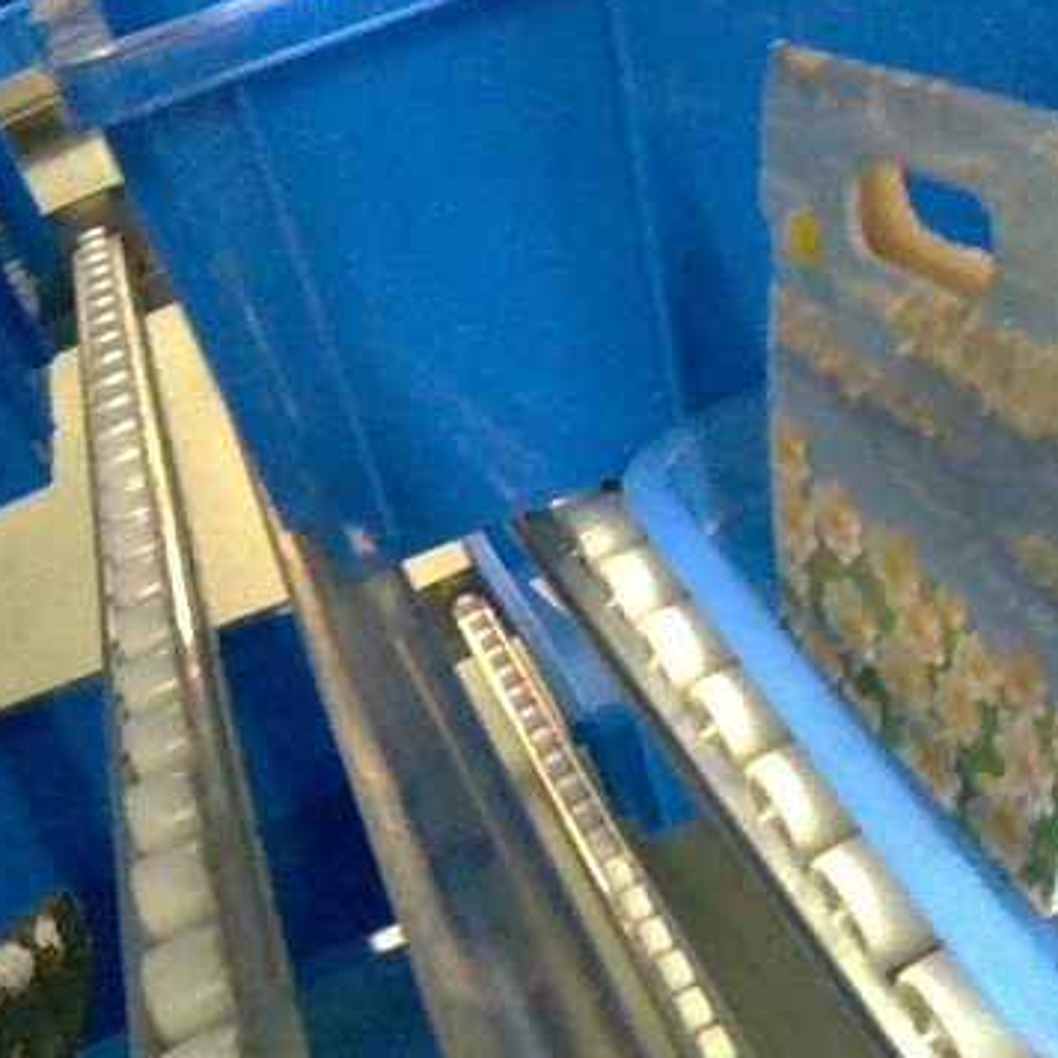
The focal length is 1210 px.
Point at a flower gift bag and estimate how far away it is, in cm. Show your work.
Position in the image: (1014, 554)
Edge pixels: (961, 91), (1056, 911)
Apparent span = √((1056 − 961)² + (911 − 91)²) = 825 px
Actual span ≈ 16.0 cm
Depth = focal length × actual span ÷ apparent span = 1210 × 16.0 ÷ 825 = 23.5 cm
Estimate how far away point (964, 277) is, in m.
0.224
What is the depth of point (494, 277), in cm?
34.4
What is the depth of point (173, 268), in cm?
33.4
